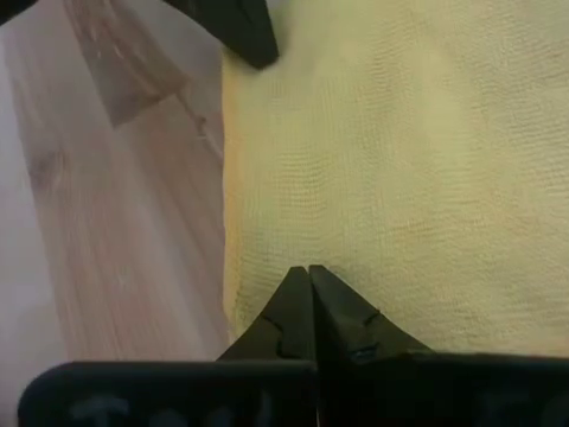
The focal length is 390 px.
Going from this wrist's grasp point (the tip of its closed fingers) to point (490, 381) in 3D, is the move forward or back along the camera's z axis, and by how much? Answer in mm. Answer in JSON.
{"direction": "back", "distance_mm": 74}

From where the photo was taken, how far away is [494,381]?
36mm

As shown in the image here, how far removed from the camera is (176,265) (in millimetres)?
128

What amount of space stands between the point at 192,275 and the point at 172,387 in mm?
92

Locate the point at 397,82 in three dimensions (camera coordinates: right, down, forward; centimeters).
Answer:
(3.7, -4.3, 12.8)

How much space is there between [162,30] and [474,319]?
0.591 feet

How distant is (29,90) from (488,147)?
0.208m

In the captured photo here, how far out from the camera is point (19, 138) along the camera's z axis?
17.4 centimetres

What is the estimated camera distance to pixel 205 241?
129mm

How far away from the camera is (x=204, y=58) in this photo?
170 mm

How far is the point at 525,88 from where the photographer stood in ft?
0.382

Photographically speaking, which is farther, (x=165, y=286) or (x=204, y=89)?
(x=204, y=89)

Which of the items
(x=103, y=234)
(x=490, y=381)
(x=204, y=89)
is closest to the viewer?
(x=490, y=381)

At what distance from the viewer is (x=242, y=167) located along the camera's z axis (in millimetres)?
135

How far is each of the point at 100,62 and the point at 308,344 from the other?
181 millimetres

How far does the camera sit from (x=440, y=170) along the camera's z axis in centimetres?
11.3

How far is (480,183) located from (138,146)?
0.125 meters

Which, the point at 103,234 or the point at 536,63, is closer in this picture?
the point at 536,63

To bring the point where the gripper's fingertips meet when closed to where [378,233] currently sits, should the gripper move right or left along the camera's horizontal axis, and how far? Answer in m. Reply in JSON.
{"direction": "right", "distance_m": 0.022}

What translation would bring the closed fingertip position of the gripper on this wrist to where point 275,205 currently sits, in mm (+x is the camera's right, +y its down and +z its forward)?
(-8, -22, 15)

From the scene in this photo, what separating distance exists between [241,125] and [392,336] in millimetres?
99

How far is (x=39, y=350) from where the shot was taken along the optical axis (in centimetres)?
12.5

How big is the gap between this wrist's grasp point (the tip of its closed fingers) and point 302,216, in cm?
2.1

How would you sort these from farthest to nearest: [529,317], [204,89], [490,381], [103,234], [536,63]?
1. [204,89]
2. [103,234]
3. [536,63]
4. [529,317]
5. [490,381]

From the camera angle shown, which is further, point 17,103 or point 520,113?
point 17,103

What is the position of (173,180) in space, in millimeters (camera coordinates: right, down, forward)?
(-42, -12, 144)

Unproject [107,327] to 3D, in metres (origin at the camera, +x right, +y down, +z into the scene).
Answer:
(-0.058, 0.038, 0.123)
